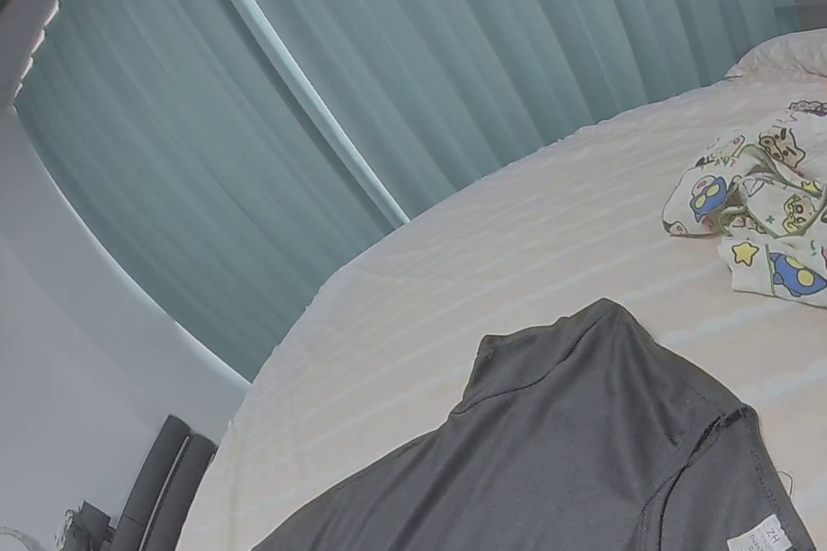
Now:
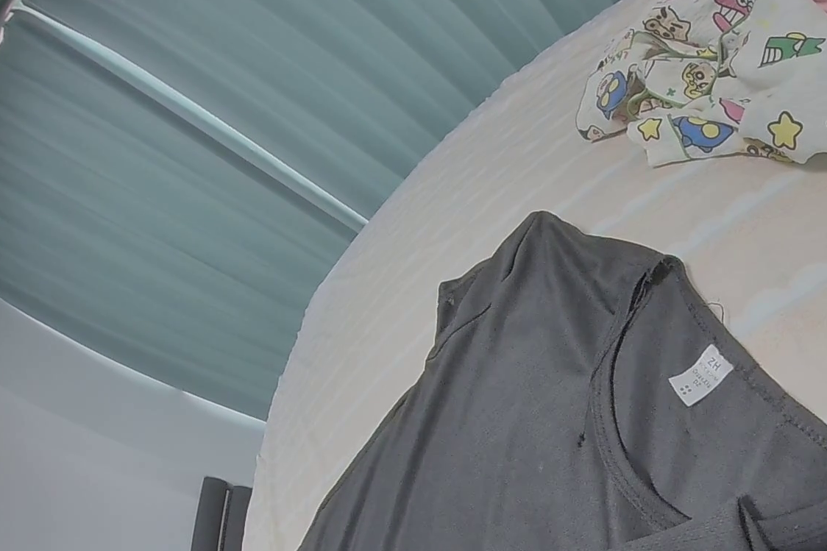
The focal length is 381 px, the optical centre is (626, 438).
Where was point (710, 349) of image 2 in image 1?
[771, 518]
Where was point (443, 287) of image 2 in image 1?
[486, 339]
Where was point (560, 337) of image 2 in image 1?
[612, 450]
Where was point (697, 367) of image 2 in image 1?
[755, 533]
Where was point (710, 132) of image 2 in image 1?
[804, 279]
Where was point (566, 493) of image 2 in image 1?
out of view
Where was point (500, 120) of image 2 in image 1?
[573, 170]
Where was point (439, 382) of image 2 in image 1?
[463, 443]
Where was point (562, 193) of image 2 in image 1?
[632, 281]
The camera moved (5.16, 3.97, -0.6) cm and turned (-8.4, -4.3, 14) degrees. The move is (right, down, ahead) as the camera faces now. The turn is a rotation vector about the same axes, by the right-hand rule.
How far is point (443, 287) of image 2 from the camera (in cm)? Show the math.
Same point in image 1: (486, 339)
Lens distortion: too large to triangulate
Depth ≈ 34.2 cm
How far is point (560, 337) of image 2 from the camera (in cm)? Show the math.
Same point in image 1: (612, 450)
Lens distortion: small
Corrected for the turn = (612, 450) rotated by (8.4, 4.3, -14) degrees = (637, 394)
Disparity in x = 637 − 560 = 77 px
Pixels from centre = 637 − 626 = 11 px
Depth = (focal length × move right − pixels from centre × move ahead) / disparity = (381 × 5.16 − 11 × (-0.6)) / 77 = (1965.96 − (-6.6)) / 77 = 1972.56 / 77 = 25.6 cm
